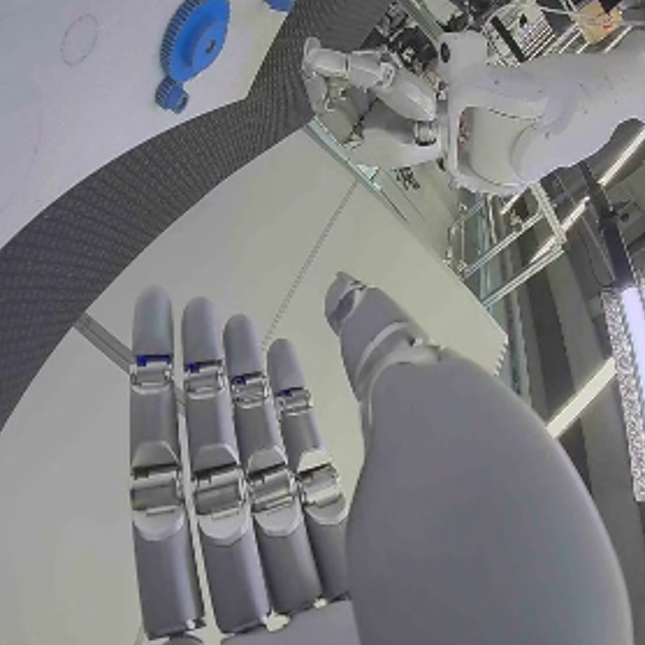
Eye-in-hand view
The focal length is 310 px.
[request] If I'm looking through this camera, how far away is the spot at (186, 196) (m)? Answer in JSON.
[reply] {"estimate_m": 0.38}
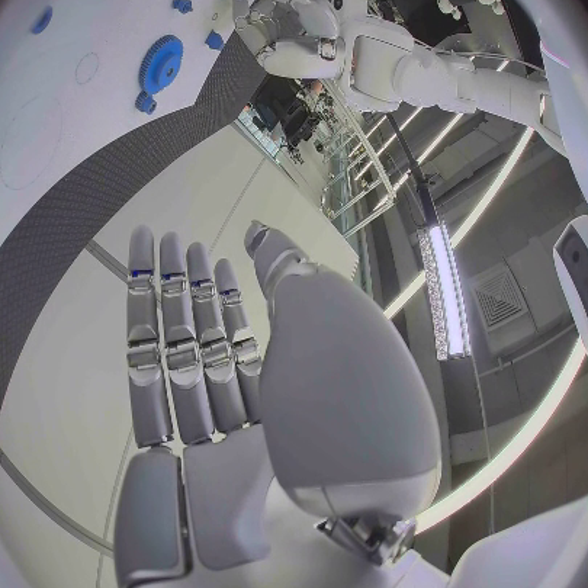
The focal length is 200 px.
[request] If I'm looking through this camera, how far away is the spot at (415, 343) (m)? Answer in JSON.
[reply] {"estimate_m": 2.11}
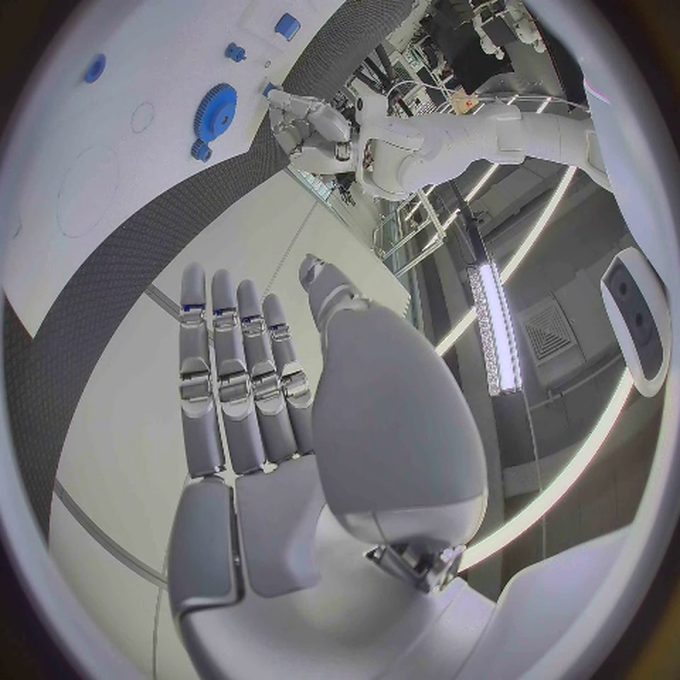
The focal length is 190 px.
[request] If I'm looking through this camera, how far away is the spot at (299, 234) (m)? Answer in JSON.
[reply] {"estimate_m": 1.25}
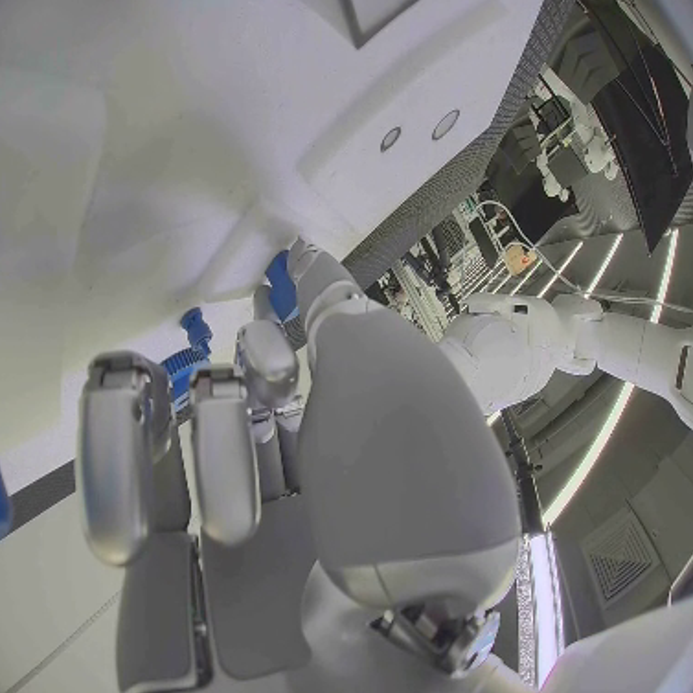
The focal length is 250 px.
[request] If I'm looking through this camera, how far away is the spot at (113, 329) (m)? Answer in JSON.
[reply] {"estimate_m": 0.08}
